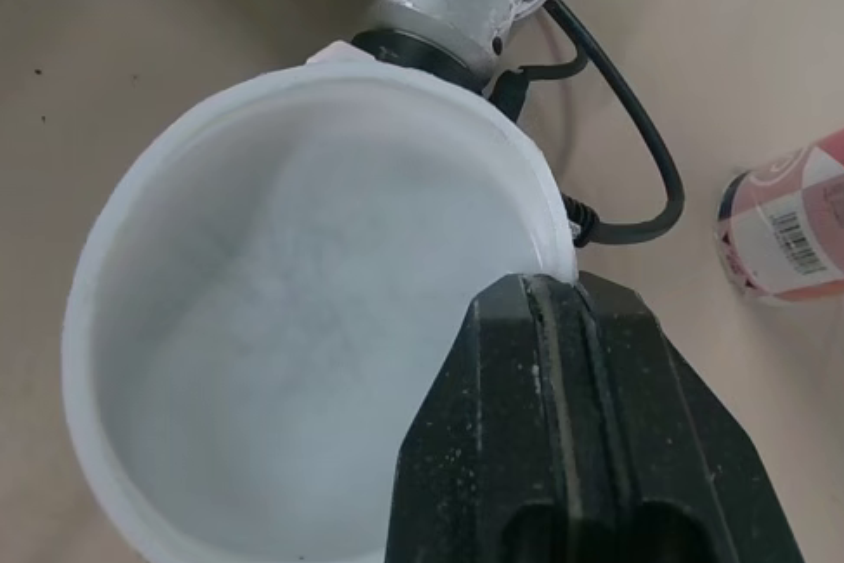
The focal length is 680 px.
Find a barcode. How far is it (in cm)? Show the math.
Position in the image: (791, 238)
Endpoints: (779, 215), (812, 274)
Span in pixels = sqrt((812 - 779)^2 + (274 - 215)^2) = 68 px
Physical span: about 2.7 cm
Depth = focal length * physical span / span in pixels = 680 * 2.7 / 68 = 27.0 cm
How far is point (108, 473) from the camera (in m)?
0.082
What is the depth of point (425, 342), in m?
0.114
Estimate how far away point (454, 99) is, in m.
0.103
